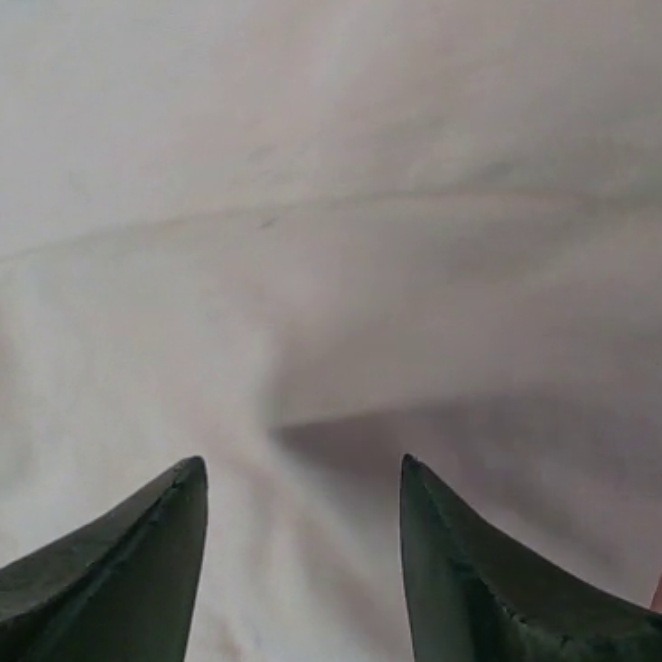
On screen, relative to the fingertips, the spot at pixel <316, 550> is lower.
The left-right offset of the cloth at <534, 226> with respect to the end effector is 4.6 cm to the right.
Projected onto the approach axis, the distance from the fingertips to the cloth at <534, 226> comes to 3.1 cm.
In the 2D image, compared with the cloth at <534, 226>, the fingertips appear lower.
